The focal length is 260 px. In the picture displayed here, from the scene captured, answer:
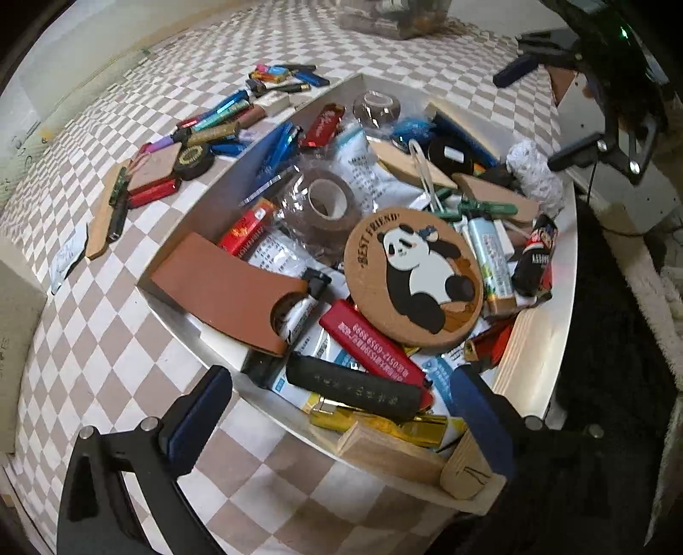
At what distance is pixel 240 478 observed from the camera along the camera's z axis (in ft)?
0.440

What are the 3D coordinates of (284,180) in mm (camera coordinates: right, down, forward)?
(-37, -76, 164)

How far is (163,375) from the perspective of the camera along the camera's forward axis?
16.3 centimetres

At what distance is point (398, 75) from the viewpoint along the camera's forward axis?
0.318m

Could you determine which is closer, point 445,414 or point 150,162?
point 445,414

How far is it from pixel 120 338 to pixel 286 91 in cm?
37.5

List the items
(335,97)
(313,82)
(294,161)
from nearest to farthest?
1. (294,161)
2. (335,97)
3. (313,82)

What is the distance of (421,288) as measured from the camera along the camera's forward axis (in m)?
0.150

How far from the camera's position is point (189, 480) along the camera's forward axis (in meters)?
0.130

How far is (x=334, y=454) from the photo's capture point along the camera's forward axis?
0.364 feet

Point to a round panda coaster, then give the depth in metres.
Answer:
[414, 273], 0.153 metres

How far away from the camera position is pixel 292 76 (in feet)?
1.057

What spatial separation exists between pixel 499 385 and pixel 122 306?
310 millimetres

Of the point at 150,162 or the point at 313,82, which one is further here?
the point at 313,82

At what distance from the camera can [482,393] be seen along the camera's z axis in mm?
82

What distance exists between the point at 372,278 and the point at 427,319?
1.56 inches

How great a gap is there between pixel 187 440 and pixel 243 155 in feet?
0.630

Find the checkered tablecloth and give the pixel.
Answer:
(106, 341)

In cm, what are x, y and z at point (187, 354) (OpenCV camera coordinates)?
(-11.4, 4.6, 17.1)

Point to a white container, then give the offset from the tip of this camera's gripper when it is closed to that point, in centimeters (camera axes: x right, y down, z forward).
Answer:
[555,265], offset (19.2, -5.9, 4.3)

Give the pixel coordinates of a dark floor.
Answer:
[605, 341]
